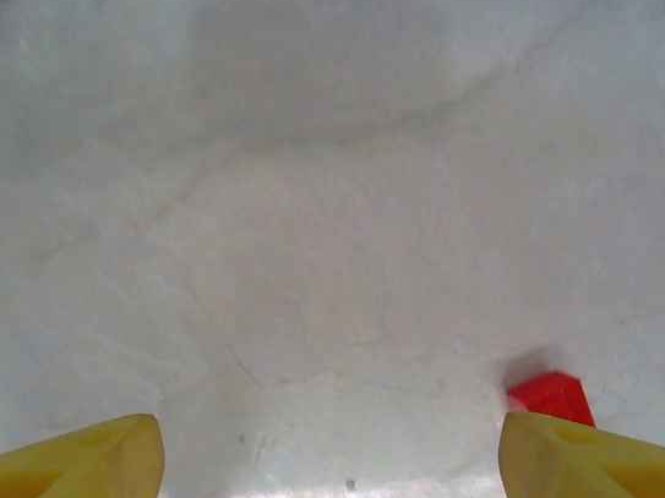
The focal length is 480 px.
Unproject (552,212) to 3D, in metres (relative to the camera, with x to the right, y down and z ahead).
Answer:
(0.121, -0.020, 0.264)

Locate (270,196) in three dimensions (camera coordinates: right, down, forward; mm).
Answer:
(-32, -27, 243)

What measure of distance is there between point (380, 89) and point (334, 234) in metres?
0.08

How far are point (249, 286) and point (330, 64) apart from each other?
0.399ft

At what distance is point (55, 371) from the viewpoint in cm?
22.7

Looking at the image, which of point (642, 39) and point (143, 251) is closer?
point (143, 251)

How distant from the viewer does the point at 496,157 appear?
0.26m

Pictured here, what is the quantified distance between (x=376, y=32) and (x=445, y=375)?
0.603ft

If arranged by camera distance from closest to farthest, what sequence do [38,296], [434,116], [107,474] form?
[107,474] → [38,296] → [434,116]

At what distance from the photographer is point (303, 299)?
244mm

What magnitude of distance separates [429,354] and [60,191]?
0.20m

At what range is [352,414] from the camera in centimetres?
24.6

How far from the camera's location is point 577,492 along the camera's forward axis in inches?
2.61

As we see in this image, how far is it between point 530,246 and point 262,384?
16.0 centimetres

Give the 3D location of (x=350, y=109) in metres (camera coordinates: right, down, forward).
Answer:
(0.010, -0.072, 0.250)

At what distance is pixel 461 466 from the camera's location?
25.3 cm

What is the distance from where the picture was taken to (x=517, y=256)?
10.26 inches

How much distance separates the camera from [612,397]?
0.27 m

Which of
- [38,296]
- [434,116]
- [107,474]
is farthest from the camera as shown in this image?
[434,116]

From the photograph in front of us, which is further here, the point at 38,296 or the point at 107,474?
the point at 38,296

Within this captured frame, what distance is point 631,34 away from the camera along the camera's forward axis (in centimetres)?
27.3

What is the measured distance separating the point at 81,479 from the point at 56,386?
193 mm
